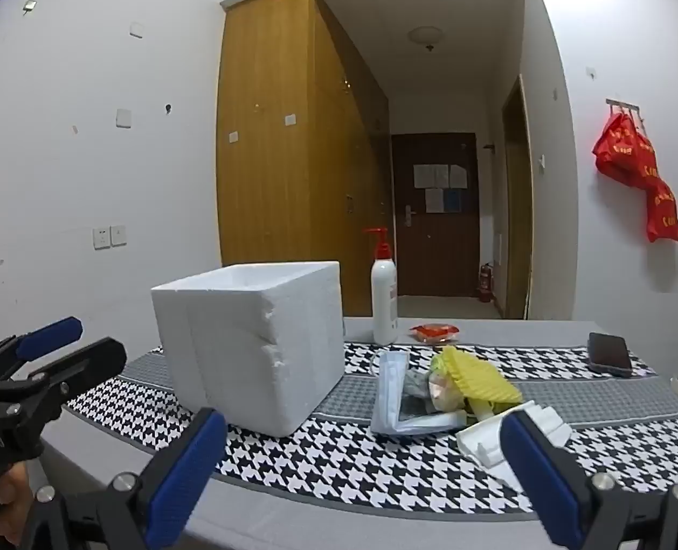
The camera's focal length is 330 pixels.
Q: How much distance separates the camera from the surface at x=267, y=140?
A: Approx. 1.66 metres
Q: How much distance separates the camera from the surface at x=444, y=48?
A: Approx. 2.36 metres
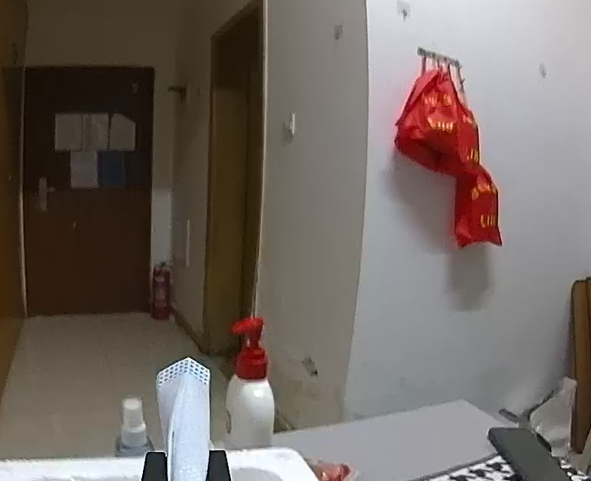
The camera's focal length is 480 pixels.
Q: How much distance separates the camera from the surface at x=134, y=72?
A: Approx. 3.62 metres
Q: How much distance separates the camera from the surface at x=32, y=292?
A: Approx. 3.41 metres
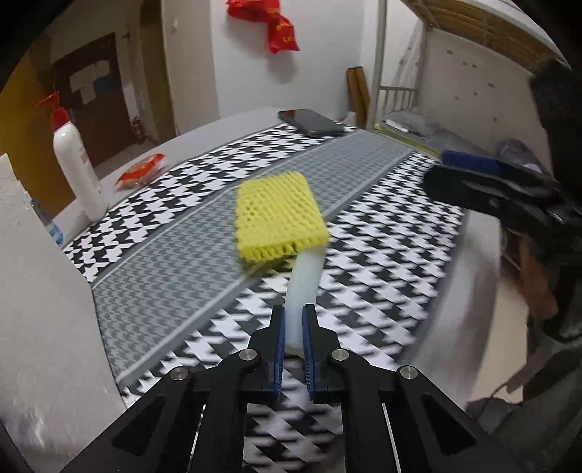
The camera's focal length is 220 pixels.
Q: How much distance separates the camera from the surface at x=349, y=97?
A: Approx. 1.79 metres
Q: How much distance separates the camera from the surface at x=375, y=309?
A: Approx. 0.15 metres
